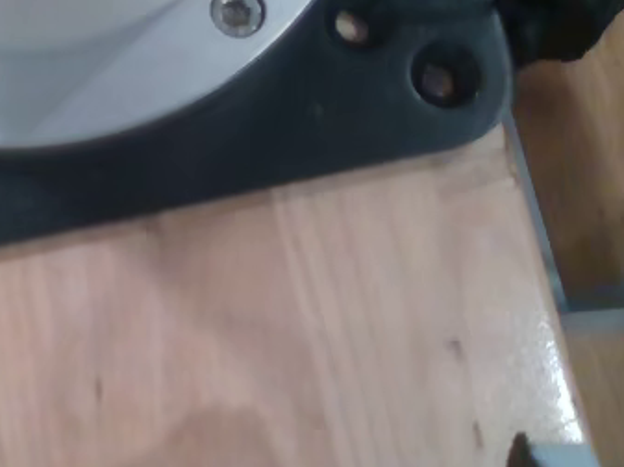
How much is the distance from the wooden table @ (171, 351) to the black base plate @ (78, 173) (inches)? 1.4in.
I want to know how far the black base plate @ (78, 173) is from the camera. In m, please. 0.164m.
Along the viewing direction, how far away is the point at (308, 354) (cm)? 18.9cm.
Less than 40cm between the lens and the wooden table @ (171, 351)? Yes.
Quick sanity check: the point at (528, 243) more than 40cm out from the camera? No.
